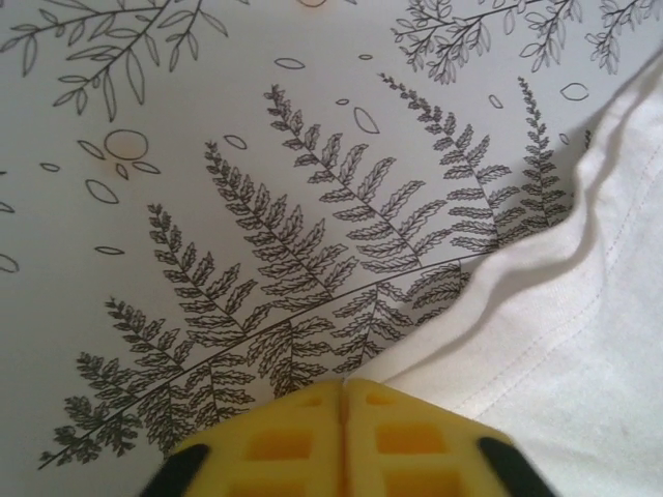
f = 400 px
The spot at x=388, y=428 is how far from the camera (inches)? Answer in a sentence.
From the viewpoint of this photo, the spot at x=388, y=428 is 2.8 in away.
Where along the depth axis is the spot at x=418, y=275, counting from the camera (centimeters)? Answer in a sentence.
The camera sees the spot at x=418, y=275 at a depth of 10.2 cm.
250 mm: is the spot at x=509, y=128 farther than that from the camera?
No
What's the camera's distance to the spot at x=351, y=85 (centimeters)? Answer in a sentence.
From the lens, the spot at x=351, y=85 is about 9.8 cm away.
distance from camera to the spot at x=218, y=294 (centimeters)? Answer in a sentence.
The estimated depth of the spot at x=218, y=294 from the camera is 8.8 cm.
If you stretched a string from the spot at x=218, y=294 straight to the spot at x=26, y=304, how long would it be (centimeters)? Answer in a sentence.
A straight line from the spot at x=218, y=294 to the spot at x=26, y=304 would be 3.6 cm long.
